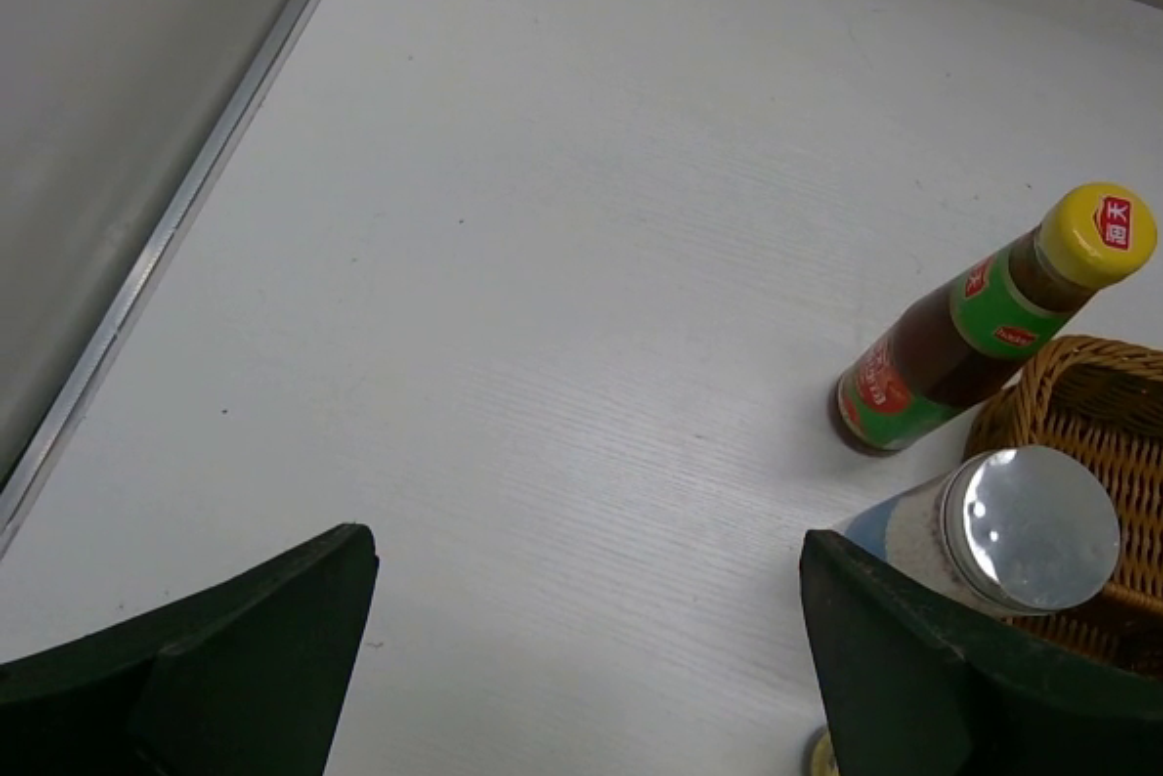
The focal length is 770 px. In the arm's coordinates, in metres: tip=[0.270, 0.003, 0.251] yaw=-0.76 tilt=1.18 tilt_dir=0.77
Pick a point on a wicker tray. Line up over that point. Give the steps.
Wicker tray: pixel (1158, 421)
Spot straight below the gripper: (546, 635)
Error right in the image ≈ 0.323 m
Error up in the image ≈ 0.114 m
Image right, in the arm's axes = (cos(yaw), sin(yaw)) = (cos(-0.76), sin(-0.76)) = (0.725, -0.689)
Image up, in the arm's axes = (-sin(yaw), cos(yaw)) = (0.689, 0.725)
Move = error right × image right + error up × image up = 0.323 × (0.725, -0.689) + 0.114 × (0.689, 0.725) = (0.313, -0.140) m
New position = tip + move = (0.270, 0.003) + (0.313, -0.140) = (0.583, -0.137) m
Distance to move = √(0.313² + (-0.140)²) = 0.343 m
Lined up already (within 0.02 m)? 0.343 ≥ 0.02, so no
